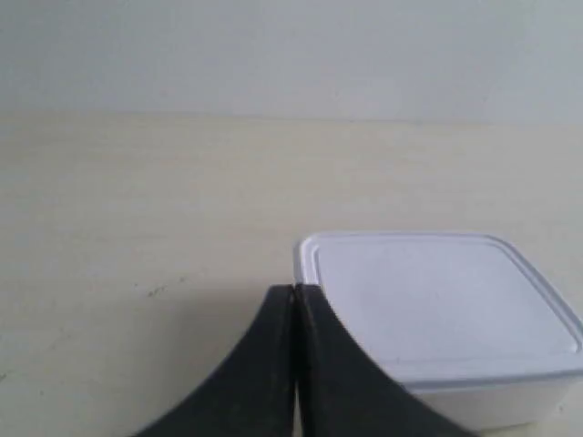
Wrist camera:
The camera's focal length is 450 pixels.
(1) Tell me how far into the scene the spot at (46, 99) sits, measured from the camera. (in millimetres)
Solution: Looks like 622 millimetres.
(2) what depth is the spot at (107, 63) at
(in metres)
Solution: I'd say 0.605 metres.
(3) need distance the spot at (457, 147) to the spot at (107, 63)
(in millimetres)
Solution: Somewhere around 512 millimetres.
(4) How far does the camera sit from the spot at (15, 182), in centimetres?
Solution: 48.1 centimetres.
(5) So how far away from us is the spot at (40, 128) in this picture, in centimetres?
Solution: I'd estimate 58.7 centimetres.
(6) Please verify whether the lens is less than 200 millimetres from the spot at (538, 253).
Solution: nope
